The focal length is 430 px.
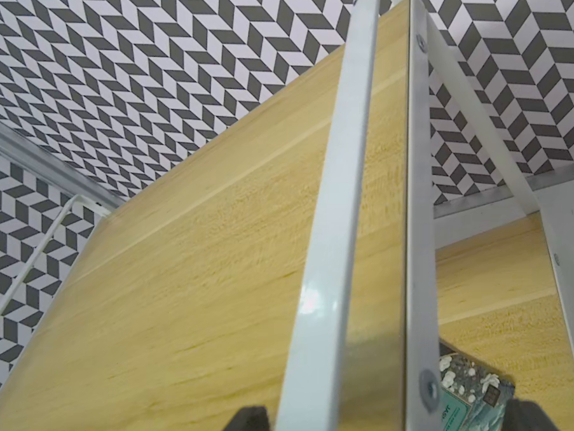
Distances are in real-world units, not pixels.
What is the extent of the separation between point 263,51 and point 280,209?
13.23 inches

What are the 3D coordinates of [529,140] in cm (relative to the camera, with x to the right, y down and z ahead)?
(27.9, -8.0, 44.6)

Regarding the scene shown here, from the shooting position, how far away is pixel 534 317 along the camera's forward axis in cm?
23.8

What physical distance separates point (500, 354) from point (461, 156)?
0.307 metres

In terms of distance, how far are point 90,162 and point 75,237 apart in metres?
0.121

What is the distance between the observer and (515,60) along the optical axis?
37.9cm

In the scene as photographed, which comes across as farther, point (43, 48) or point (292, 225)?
point (43, 48)

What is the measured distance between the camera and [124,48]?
532 millimetres

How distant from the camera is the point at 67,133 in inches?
28.59

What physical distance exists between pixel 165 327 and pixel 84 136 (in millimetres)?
599

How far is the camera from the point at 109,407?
204mm

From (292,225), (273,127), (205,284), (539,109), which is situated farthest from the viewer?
(539,109)

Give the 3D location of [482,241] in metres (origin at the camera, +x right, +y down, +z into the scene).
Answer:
(0.144, 0.018, 0.295)

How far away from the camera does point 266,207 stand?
18.7 cm

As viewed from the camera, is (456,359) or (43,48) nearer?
(456,359)

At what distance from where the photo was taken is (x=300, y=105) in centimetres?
21.2

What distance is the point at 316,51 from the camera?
44.5 centimetres

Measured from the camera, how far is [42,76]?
628 millimetres

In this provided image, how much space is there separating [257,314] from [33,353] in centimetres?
21.7

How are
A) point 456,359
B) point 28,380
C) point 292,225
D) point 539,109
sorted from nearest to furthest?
point 292,225
point 456,359
point 28,380
point 539,109

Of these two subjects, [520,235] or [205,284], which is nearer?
[205,284]

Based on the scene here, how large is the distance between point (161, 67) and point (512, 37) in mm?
403

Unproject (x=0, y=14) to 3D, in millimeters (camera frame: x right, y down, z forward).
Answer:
(-335, -226, 551)
